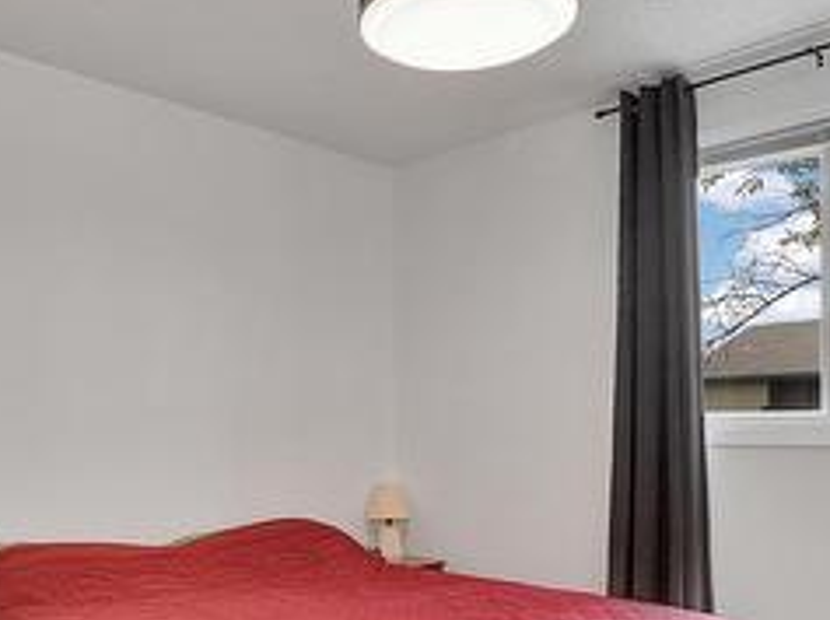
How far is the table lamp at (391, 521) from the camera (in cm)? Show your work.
Endpoints: (388, 481), (388, 560)
Physical span ≈ 38.5 cm
Apparent span = 560 − 481 = 79 px
Focal length ≈ 830 px
Distance from the camera = focal length × physical span ÷ apparent span = 830 × 38.5 ÷ 79 = 404.5 cm
